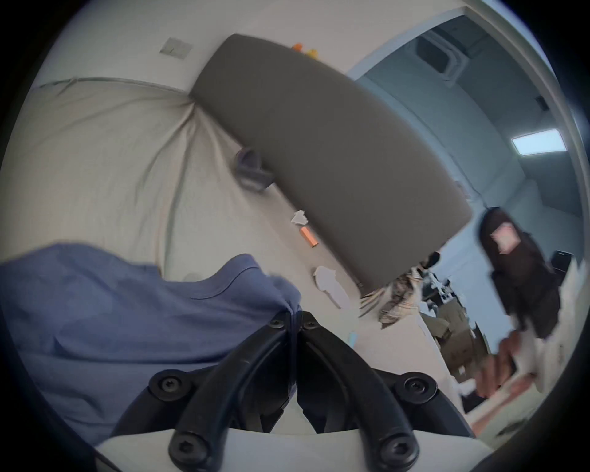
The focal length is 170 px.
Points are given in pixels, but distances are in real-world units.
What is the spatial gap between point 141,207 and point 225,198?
7.95 inches

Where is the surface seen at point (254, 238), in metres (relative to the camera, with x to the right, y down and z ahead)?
(-0.089, 0.004, 0.377)

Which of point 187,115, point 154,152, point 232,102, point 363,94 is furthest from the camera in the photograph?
point 232,102

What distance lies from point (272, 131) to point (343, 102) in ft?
0.866

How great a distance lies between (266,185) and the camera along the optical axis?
0.505 meters

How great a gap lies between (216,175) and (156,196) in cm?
19.7

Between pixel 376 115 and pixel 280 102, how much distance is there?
333 mm

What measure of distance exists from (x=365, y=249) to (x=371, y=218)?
100 millimetres

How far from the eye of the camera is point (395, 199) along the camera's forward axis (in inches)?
17.40

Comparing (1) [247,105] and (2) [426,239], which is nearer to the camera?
(2) [426,239]

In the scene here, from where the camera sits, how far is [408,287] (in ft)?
1.718

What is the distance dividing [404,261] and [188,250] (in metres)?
0.560

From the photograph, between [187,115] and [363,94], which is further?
[187,115]

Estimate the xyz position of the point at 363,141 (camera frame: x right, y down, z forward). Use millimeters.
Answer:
(198, -276, 435)

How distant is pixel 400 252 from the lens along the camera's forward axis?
18.61 inches

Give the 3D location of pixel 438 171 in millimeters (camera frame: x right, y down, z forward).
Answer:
(405, -186, 366)

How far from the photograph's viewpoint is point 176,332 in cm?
15.1

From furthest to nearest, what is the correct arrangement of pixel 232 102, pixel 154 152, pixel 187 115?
pixel 232 102 > pixel 187 115 > pixel 154 152

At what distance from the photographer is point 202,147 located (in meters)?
0.453

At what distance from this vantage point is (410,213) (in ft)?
1.419

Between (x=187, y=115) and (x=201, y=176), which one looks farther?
(x=187, y=115)

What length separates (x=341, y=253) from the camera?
22.17 inches

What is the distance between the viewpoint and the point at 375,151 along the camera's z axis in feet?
1.409
